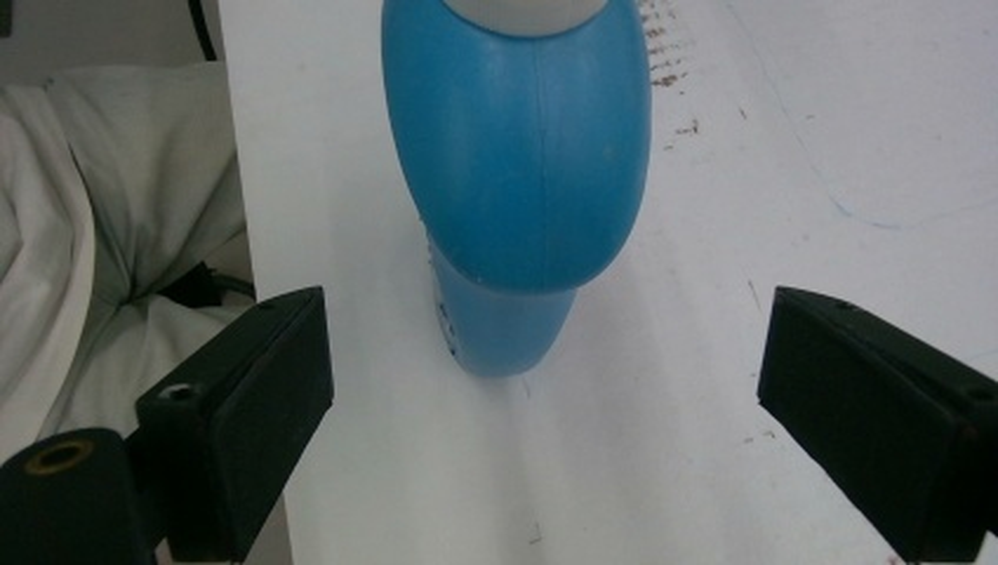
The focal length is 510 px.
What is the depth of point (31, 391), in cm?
31.3
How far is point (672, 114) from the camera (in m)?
0.29
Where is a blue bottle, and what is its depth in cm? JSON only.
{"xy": [519, 92], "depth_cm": 8.5}
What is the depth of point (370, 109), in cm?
28.2
